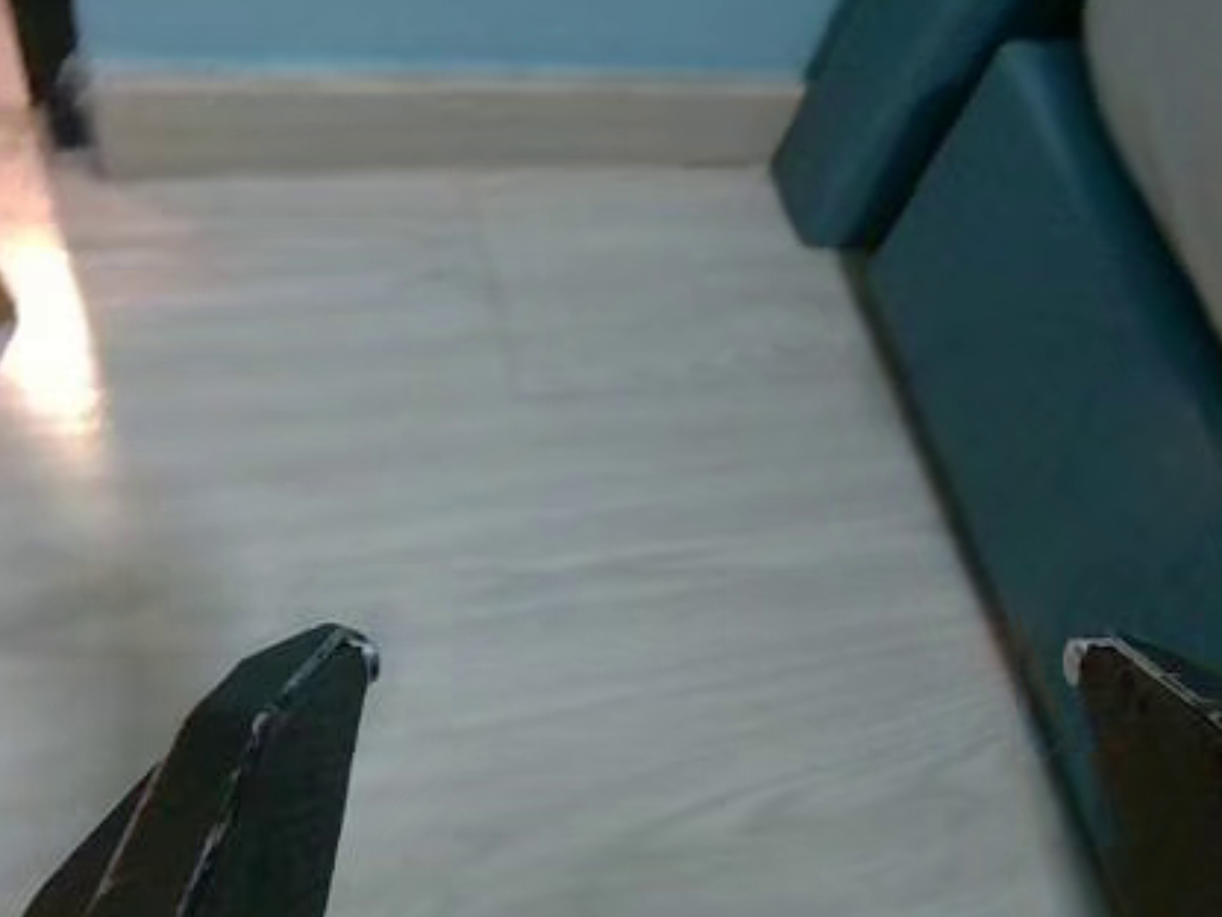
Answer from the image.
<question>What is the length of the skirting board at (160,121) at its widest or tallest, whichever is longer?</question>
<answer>469mm</answer>
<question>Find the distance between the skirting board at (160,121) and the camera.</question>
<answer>752mm</answer>
